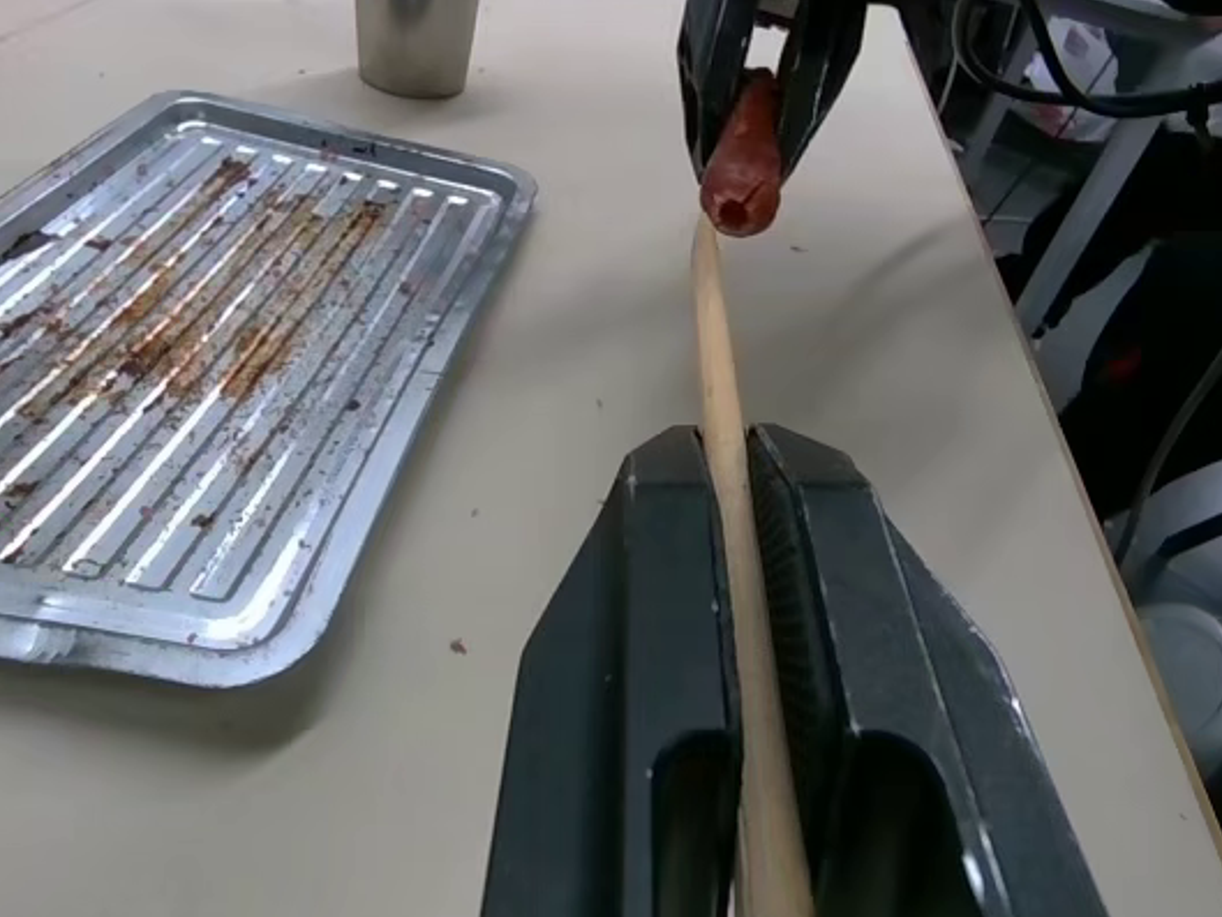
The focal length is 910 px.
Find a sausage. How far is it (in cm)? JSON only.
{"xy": [744, 167], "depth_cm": 18.5}
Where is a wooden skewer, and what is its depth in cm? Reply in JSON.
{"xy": [777, 906], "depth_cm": 6.2}
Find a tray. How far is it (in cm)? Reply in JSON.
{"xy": [190, 338], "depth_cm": 24.7}
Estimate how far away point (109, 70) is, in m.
0.369
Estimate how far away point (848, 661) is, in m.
0.063
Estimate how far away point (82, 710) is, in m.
0.166
